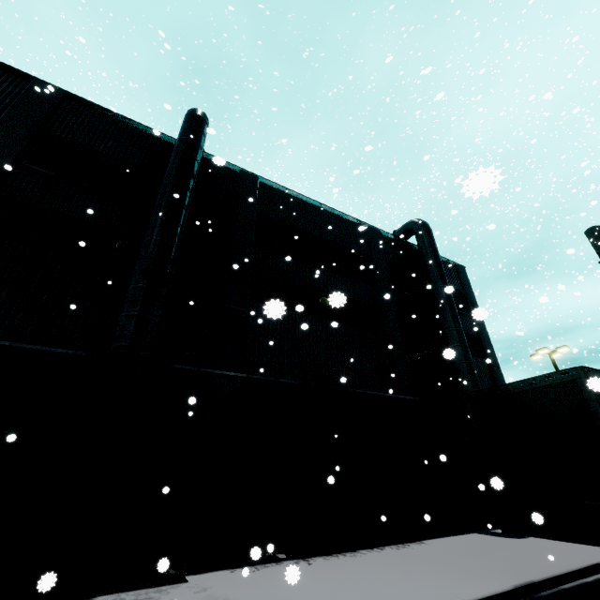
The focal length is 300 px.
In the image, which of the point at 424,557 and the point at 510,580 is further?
the point at 424,557

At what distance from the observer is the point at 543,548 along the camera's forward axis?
9.07m

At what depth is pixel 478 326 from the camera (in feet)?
62.0

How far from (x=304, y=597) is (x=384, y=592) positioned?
1608 mm

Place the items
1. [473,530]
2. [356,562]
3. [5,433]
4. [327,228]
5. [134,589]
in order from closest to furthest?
[134,589] → [5,433] → [356,562] → [473,530] → [327,228]

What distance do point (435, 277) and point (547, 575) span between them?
12.1 metres

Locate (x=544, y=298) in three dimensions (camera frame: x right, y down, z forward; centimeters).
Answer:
(341, -2, 418)

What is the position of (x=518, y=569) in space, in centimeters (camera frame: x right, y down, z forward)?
(523, 644, 717)

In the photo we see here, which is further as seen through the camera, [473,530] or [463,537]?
[473,530]

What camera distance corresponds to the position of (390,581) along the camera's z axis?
6.47 meters

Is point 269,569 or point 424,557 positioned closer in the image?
point 269,569

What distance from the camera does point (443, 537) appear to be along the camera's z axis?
10.9 metres

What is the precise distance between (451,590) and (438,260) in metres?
14.2

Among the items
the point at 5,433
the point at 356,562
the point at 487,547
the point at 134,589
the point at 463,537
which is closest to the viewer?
the point at 134,589

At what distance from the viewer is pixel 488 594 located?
568 cm

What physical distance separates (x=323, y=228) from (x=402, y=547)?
13.5 meters

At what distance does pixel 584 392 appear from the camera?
5645 mm

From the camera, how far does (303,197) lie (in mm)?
16062

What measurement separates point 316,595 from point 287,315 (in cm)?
824

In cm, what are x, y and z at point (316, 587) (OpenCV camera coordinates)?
(34, 594, 620)

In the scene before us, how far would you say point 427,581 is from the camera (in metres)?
6.43

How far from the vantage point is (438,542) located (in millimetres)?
10141

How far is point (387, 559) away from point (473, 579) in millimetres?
2401
